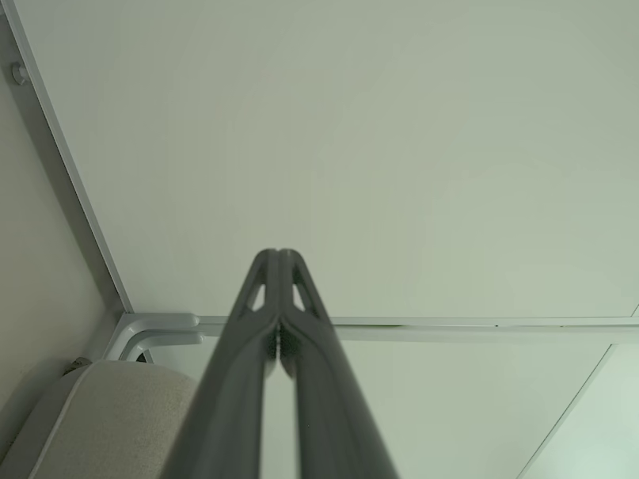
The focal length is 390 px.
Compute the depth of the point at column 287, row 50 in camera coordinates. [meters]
Approximately 0.615 meters.
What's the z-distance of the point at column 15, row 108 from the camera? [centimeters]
Approximately 66.1 centimeters.
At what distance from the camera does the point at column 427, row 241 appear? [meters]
Approximately 0.783 meters.
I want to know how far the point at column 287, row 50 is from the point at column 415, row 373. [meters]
Approximately 0.722 meters.
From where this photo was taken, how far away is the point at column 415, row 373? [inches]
Approximately 35.7 inches.
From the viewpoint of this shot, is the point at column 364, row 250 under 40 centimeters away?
No.
